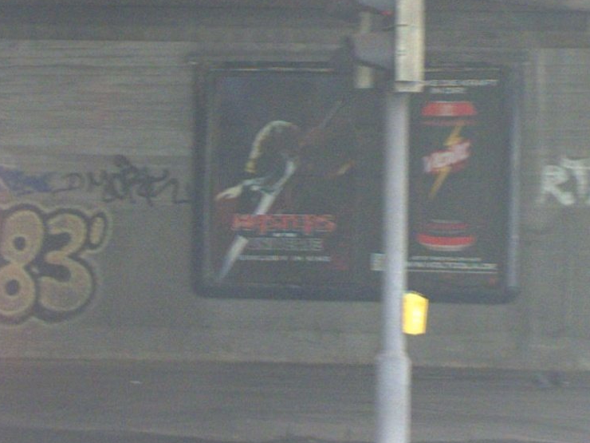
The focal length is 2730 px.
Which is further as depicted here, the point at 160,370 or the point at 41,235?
the point at 41,235

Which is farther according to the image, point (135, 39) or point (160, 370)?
point (135, 39)

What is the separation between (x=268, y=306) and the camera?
32.4 metres

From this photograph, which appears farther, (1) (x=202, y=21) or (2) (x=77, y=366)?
(1) (x=202, y=21)

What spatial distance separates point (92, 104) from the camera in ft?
108

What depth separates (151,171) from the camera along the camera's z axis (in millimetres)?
32705

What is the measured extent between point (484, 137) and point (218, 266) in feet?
11.4

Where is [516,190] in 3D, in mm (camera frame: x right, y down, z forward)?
(2554, -358, 31734)

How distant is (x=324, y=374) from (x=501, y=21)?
5565mm

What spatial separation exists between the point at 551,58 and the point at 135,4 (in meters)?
4.97

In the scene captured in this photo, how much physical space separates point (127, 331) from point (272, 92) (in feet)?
10.9

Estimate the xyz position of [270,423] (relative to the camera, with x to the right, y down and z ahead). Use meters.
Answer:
(-0.19, 1.61, 21.94)

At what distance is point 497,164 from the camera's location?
31790 mm

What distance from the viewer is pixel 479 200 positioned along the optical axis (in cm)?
3179

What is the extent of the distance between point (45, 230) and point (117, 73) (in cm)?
208

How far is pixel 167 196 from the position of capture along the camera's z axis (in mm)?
32683

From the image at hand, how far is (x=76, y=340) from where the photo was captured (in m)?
32.8

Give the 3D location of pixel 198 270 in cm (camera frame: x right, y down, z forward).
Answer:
(-115, 58, 3252)

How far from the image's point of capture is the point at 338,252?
32149 millimetres

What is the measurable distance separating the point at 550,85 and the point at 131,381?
7.72 metres

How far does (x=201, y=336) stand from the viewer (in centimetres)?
3250
